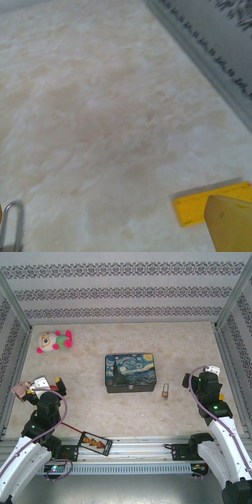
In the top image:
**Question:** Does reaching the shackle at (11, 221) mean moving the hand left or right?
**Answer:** Left

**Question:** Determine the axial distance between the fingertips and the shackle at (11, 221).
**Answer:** 4.2 inches

